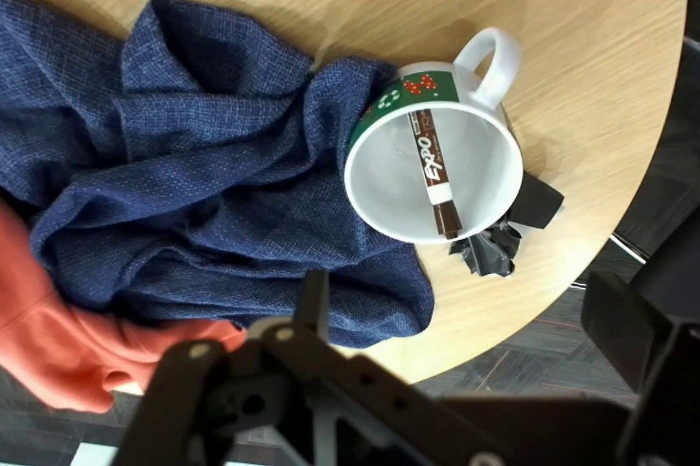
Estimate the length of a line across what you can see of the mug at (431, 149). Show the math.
True size ≈ 12.8 cm
Opposite edges: (430, 61), (434, 243)
Apparent size = √((434 - 430)² + (243 - 61)²) = 182 px
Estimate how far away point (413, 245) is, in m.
0.490
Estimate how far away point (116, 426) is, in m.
2.424
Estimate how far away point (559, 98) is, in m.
0.369
